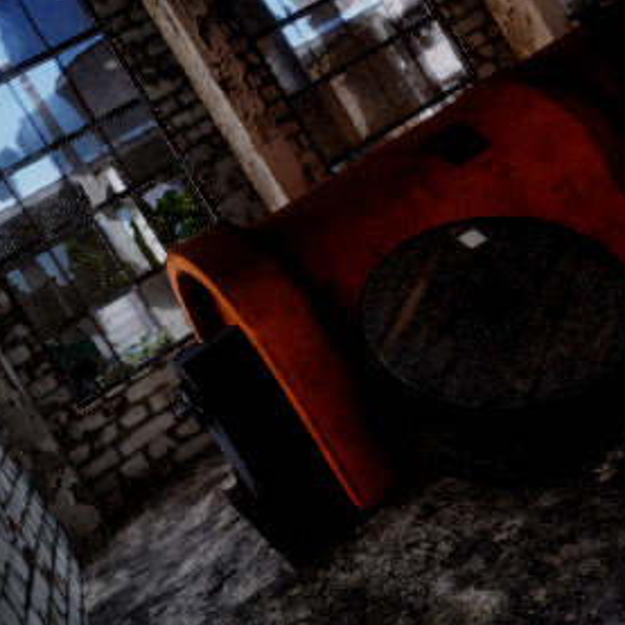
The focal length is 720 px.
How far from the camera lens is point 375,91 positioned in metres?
34.7

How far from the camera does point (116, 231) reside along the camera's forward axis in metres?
17.5

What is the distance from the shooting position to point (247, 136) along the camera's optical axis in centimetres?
891

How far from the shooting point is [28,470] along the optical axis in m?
7.86

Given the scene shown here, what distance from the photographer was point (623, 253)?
6.07 metres

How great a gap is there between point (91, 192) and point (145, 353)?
20867 mm

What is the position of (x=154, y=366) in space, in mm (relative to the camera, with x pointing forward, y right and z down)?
(9156, -2080, 685)

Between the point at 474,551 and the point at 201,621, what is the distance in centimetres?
210

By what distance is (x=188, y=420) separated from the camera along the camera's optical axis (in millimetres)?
9265

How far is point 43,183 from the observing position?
25194 mm

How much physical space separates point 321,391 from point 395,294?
0.88m

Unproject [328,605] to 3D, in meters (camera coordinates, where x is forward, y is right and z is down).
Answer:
(4.44, 0.06, 1.75)

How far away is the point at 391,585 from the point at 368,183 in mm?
3027

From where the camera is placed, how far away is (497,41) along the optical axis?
1103cm

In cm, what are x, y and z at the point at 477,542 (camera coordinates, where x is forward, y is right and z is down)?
(425, 90, 129)

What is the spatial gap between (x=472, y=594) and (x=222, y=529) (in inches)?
128

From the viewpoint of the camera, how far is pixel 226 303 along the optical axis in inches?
200
